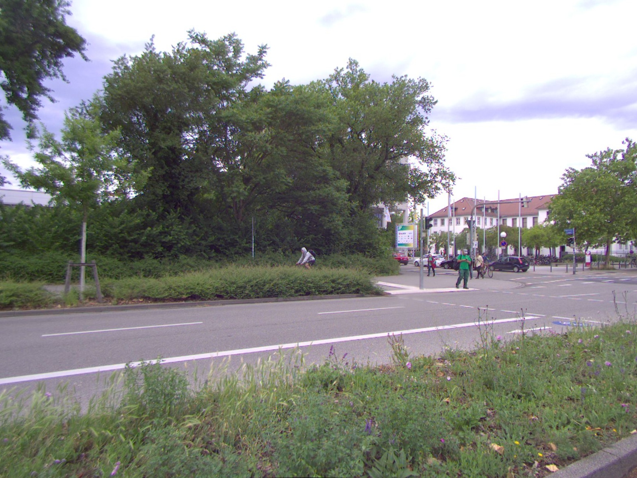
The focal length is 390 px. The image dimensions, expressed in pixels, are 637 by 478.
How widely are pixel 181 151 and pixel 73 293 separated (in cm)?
1234

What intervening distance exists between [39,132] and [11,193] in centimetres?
4499

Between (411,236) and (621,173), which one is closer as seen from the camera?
(621,173)

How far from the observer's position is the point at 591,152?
4052cm

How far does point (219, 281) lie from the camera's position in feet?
40.6

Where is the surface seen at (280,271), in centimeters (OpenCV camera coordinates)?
(-134, 109, 1382)

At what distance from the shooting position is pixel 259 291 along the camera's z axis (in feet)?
42.0

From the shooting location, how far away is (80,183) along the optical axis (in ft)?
33.3

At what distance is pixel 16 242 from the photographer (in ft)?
51.3

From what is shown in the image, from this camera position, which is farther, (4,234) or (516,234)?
(516,234)

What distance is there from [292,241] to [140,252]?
7863 mm

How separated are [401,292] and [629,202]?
34.2 m

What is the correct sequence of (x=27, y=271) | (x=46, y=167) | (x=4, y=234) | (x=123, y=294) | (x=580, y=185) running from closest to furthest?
(x=46, y=167)
(x=123, y=294)
(x=27, y=271)
(x=4, y=234)
(x=580, y=185)

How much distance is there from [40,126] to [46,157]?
786 mm

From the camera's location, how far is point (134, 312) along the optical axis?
9571mm

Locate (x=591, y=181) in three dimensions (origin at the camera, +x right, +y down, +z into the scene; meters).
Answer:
(27.36, -5.55, 39.96)

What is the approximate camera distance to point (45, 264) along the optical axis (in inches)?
592

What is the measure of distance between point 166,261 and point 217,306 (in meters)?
8.47

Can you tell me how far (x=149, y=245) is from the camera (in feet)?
59.5

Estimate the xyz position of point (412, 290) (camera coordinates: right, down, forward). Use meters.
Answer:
(3.81, 2.01, 15.97)

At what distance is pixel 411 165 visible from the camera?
3604 cm

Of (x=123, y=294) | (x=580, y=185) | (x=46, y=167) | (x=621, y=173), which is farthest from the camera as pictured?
(x=580, y=185)

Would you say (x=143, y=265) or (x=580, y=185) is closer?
(x=143, y=265)
